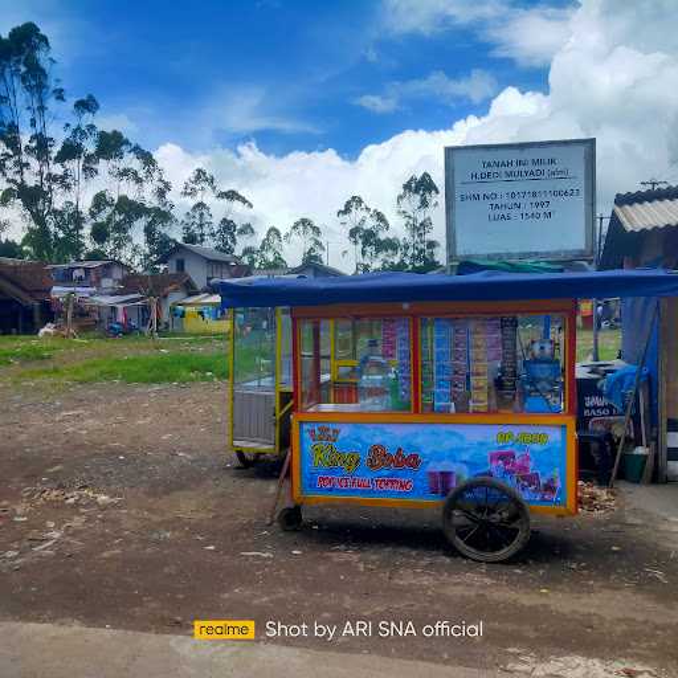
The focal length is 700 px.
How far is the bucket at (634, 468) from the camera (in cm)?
735.2
